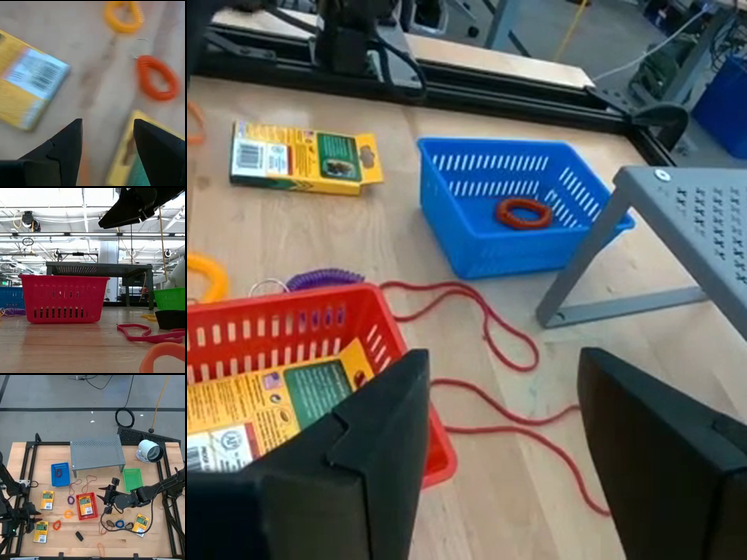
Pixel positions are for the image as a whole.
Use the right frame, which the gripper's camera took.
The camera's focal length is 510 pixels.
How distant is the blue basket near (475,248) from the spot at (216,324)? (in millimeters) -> 172 mm
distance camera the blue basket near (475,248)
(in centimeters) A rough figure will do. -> 35 cm
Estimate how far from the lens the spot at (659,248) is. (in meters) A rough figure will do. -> 0.50 m
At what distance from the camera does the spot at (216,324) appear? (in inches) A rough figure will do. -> 10 in
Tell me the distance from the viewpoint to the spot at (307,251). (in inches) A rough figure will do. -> 14 in
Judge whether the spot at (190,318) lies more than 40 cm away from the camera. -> Nope
